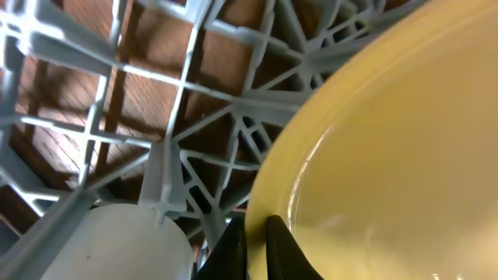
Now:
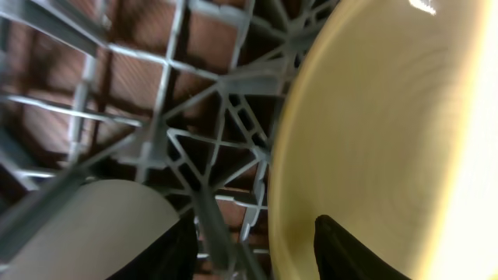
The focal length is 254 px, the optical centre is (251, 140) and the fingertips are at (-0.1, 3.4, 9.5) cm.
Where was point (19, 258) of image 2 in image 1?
out of view
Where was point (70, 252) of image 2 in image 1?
out of view
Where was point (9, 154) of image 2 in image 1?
[17, 175]
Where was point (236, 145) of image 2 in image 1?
[249, 168]
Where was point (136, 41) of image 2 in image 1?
[150, 60]
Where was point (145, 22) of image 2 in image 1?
[160, 40]
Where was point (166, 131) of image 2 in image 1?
[178, 154]
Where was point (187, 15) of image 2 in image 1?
[202, 34]
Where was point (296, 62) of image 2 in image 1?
[312, 83]
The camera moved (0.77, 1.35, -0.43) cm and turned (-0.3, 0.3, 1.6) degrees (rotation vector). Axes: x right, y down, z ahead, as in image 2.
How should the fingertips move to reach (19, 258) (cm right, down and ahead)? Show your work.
Same point in image 1: out of view, so can't triangulate
Estimated depth ≈ 9.0 cm
Right of the camera ≈ -8.4 cm
Down from the camera ≈ 4.3 cm
From the fingertips = (right, down, depth) - fingertips = (-8.4, 4.3, 9.0) - (-0.1, 3.4, 9.5) = (-8.3, 0.9, -0.5) cm
Between the fingers? no
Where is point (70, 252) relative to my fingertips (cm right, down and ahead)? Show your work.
Same point in image 1: out of view, so can't triangulate
Estimated depth ≈ 9.4 cm
Right of the camera = (x - centre x) · depth / focal length = (70 - 251) · 9.4 / 254 = -6.7 cm
Down from the camera = (y - centre y) · depth / focal length = (252 - 140) · 9.4 / 254 = 4.1 cm
From the fingertips = (right, down, depth) - fingertips = (-6.7, 4.1, 9.4) - (-0.1, 3.4, 9.5) = (-6.6, 0.7, -0.1) cm
Between the fingers? no
